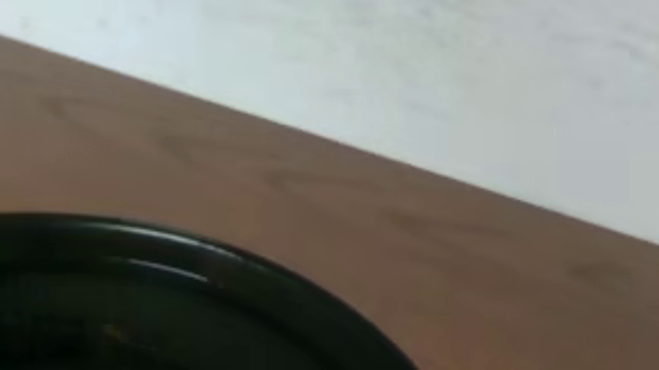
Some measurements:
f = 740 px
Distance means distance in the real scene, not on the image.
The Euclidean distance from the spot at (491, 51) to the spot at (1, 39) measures 18.4 in.
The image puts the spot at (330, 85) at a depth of 25.0 in.
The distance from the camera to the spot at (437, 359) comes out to 15.8 in.
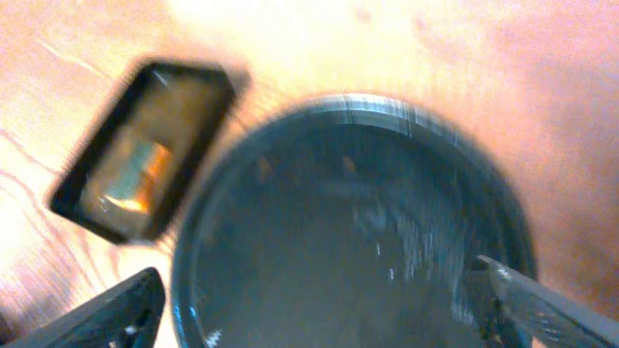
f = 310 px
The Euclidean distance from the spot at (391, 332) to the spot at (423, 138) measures 7.8 in.
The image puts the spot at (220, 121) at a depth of 17.3 in.
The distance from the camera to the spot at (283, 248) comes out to 13.7 in.
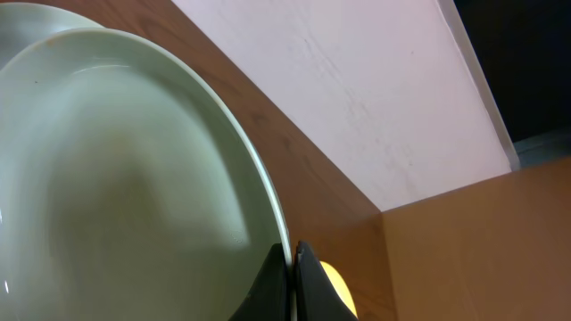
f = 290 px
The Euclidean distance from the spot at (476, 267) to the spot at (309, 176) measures 17.4 in.
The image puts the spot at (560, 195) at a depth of 24.9 in.
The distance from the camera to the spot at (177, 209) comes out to 4.8 in.
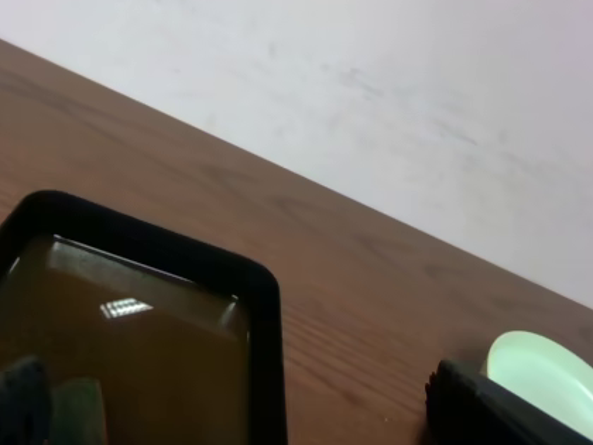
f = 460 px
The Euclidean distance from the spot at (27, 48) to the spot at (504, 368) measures 24.5 in.
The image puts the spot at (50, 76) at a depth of 19.9 in.
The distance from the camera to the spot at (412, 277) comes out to 21.1 in.
